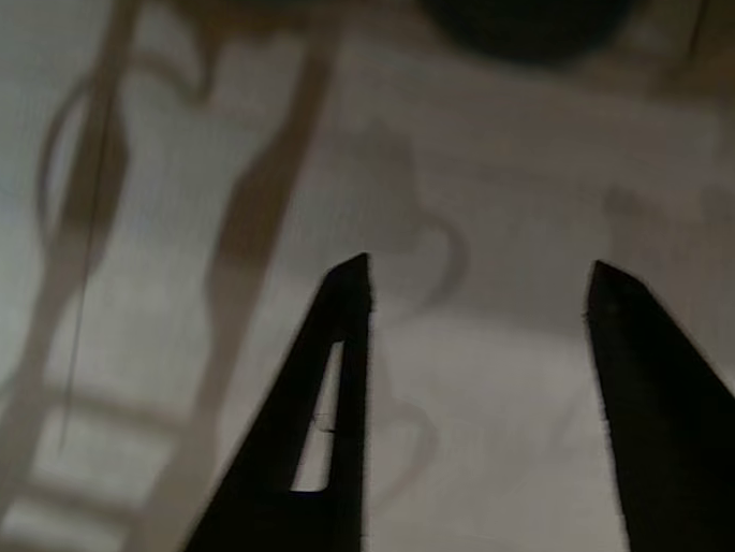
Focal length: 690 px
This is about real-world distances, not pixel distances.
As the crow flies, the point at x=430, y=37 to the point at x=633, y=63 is 3.8 inches.
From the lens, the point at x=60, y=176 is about 14.5 inches away.
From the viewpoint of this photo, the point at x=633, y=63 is 12.6 inches away.
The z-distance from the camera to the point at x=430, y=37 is 13.1 inches.
